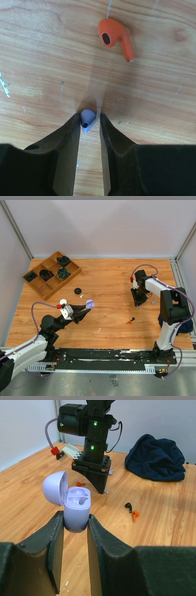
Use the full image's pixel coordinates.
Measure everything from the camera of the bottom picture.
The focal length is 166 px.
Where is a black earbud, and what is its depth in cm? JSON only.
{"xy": [128, 505], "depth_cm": 44.2}
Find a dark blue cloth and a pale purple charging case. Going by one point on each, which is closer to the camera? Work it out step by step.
Dark blue cloth: pixel (156, 458), depth ≈ 53.2 cm
Pale purple charging case: pixel (77, 509), depth ≈ 11.9 cm
Comparison: 11.9 < 53.2
Closer: pale purple charging case
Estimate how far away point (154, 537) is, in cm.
36.4
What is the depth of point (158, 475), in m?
0.53
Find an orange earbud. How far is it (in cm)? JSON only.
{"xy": [135, 515], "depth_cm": 41.0}
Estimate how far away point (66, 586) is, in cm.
29.4
